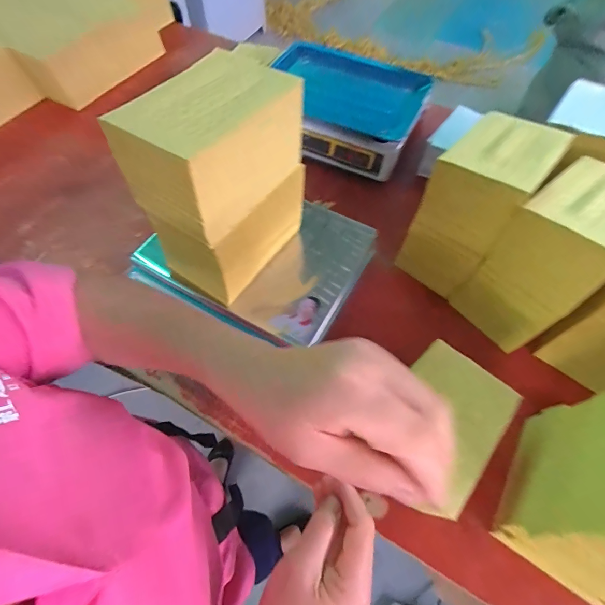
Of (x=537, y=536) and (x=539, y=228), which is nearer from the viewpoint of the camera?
(x=537, y=536)

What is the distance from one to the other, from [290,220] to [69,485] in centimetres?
36.0

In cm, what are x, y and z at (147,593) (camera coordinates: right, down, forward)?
(-9.5, 17.8, 20.1)

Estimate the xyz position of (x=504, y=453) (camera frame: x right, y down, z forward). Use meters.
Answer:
(0.281, 0.210, 0.455)

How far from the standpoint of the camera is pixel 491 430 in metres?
0.36

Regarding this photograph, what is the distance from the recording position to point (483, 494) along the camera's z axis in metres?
0.42

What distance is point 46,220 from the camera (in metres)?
0.64

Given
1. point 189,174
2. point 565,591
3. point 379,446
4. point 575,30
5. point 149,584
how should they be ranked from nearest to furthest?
point 379,446, point 149,584, point 189,174, point 565,591, point 575,30

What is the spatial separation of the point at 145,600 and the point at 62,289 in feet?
0.77

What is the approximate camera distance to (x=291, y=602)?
242 millimetres

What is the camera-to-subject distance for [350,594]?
0.24 m

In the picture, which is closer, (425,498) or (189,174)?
(425,498)

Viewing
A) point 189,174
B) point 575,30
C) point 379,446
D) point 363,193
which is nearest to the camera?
point 379,446

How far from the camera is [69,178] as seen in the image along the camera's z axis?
2.086 feet

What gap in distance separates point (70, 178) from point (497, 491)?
878 mm

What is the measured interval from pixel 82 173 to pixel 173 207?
1.489 feet

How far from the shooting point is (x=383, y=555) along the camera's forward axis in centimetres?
104.9

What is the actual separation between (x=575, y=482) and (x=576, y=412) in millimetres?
96

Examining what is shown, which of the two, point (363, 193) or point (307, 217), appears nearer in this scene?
point (307, 217)

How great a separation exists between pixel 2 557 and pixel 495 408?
1.357ft

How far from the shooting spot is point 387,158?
2.104 feet

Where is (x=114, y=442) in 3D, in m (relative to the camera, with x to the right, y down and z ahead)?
(-0.142, 0.106, 0.248)

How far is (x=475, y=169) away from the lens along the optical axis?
1.353ft
